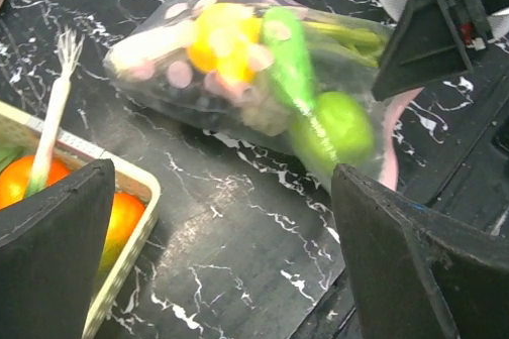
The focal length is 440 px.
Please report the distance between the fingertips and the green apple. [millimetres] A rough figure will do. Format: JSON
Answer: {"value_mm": 235}
